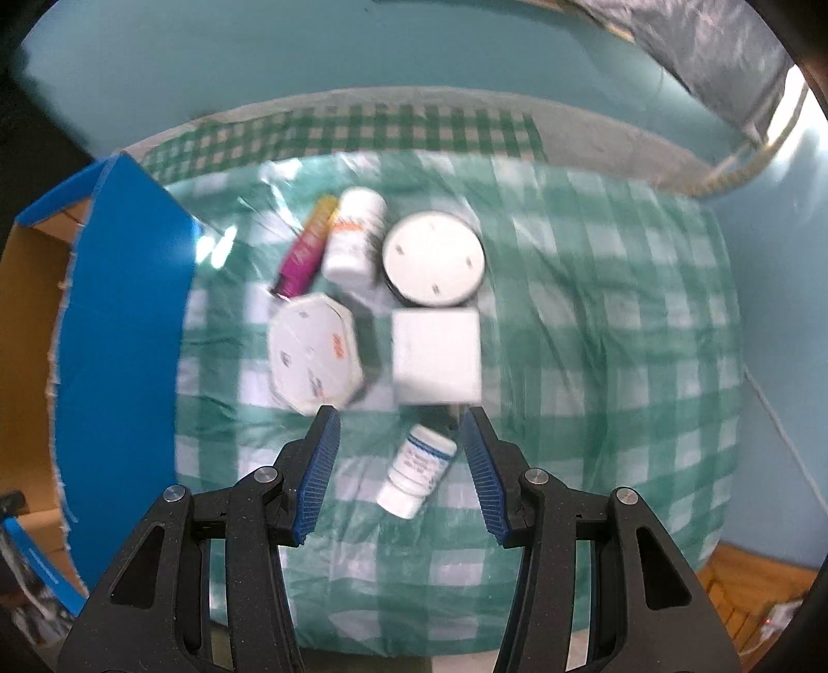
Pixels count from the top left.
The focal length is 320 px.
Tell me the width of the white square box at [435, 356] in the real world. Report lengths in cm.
4.7 centimeters
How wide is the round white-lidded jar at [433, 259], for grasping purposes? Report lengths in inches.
2.3 inches
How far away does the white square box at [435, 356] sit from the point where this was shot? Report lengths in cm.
16.4 centimeters
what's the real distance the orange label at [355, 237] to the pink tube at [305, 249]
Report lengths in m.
0.041 meters
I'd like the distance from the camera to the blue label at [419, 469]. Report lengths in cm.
15.3 centimeters
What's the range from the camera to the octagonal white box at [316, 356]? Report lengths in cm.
17.1 centimeters
